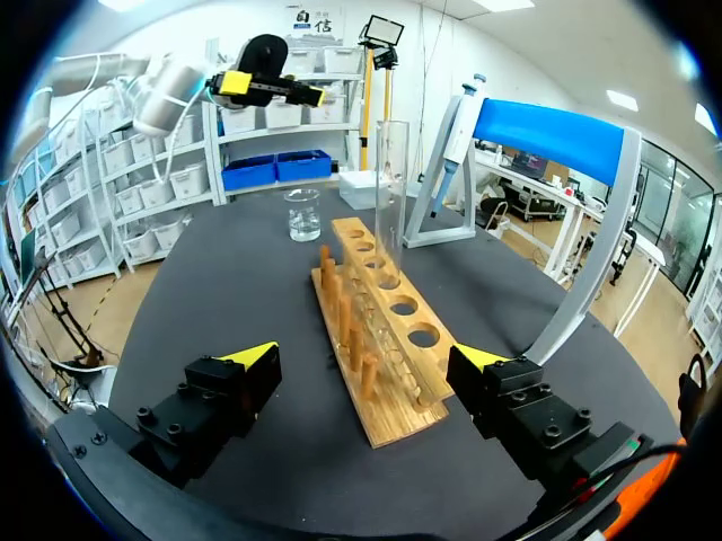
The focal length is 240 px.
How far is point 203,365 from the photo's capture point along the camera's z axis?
61mm

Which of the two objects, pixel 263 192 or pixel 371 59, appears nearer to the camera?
pixel 371 59

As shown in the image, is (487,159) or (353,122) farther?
(353,122)

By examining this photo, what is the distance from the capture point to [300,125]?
147.4 cm

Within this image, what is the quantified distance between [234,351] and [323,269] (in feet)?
0.46

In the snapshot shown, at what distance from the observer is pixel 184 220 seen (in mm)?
1588

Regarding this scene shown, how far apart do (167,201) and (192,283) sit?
1.82 metres

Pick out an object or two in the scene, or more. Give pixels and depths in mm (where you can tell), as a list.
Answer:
- pipette (456,135): 268 mm
- wooden rack (378,339): 230 mm
- clear test tube (392,192)
- glass beaker (301,215)

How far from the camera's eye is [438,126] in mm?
2362

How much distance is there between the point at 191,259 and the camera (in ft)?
1.20

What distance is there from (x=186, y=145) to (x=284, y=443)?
195.1 centimetres

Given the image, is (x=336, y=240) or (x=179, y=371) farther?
(x=336, y=240)

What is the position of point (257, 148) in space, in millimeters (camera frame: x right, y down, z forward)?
(-1024, -1087, 1902)

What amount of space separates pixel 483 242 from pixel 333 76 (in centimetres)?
167.6

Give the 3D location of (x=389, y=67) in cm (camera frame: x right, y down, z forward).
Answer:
(19.6, -162.1, 146.9)

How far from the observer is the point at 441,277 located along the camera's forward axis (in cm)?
34.3

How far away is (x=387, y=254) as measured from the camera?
0.18 m

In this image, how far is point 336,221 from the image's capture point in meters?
0.29
